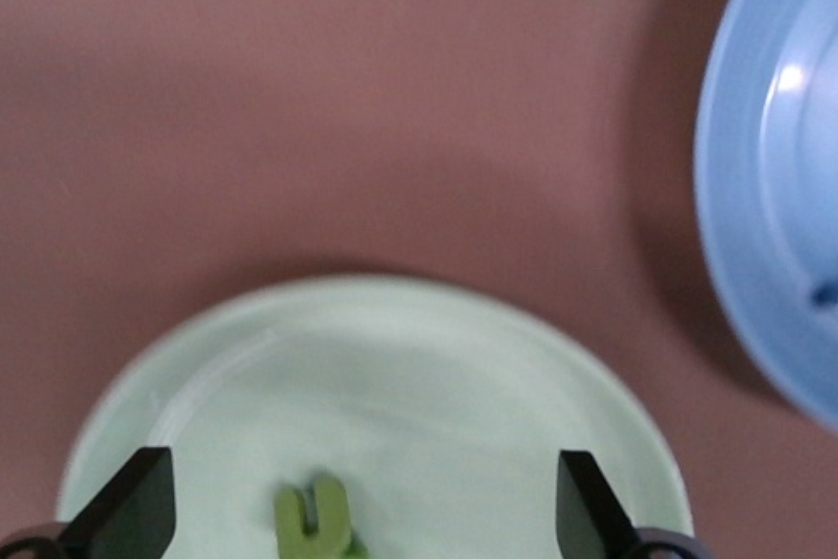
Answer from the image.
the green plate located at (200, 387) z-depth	8.3 inches.
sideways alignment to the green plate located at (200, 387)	Left 2.2 inches.
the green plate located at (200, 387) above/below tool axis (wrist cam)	Up 0.4 inches.
